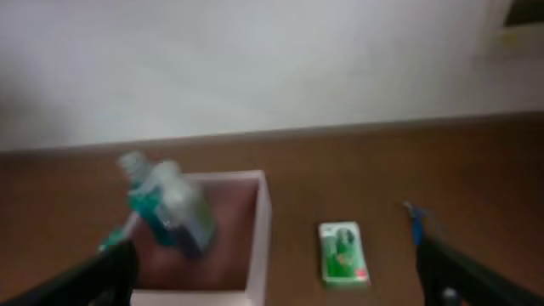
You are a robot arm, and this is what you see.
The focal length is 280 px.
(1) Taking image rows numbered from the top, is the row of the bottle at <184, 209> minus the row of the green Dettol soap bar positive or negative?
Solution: Negative
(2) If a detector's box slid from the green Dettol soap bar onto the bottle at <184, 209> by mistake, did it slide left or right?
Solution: Left
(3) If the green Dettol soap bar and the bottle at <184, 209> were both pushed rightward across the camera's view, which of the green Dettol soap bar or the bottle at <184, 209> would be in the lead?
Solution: The green Dettol soap bar
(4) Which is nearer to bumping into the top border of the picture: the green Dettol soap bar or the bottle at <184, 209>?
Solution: The bottle
